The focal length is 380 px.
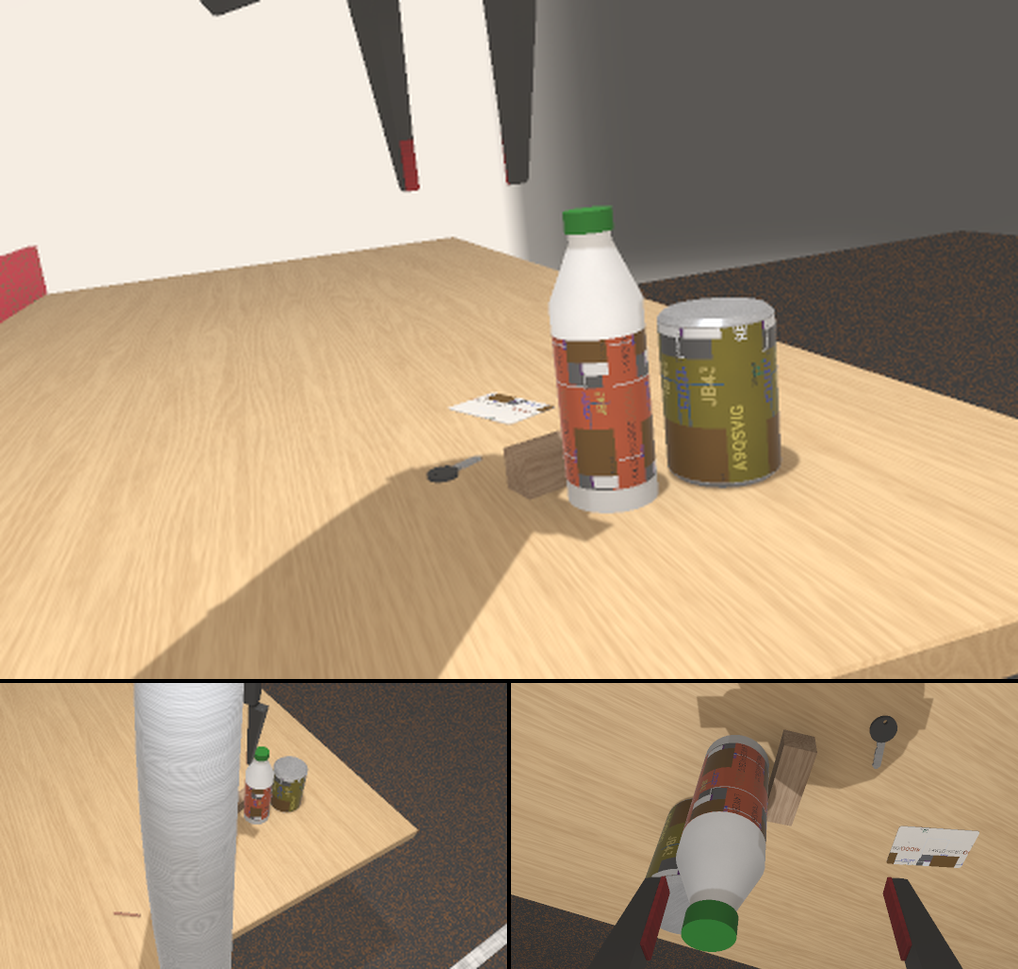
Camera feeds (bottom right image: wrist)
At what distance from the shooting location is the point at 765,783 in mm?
308

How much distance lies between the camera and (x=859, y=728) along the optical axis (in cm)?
32.5

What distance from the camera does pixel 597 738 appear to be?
33.9 cm

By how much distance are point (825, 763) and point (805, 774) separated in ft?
0.117

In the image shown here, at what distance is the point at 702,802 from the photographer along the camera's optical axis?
0.860ft

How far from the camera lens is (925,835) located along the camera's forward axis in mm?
395

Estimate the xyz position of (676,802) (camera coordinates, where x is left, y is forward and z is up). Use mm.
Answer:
(86, 379, 23)

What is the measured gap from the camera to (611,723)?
330 mm

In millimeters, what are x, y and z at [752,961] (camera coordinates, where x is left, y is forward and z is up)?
(17, 554, -196)

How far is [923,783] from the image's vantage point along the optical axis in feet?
1.170

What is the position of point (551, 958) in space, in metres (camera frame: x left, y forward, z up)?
(1.039, 1.908, -0.652)

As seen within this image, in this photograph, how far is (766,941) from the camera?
52.2 cm

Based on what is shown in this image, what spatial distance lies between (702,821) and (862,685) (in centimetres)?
16.9

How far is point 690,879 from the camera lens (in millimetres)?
225
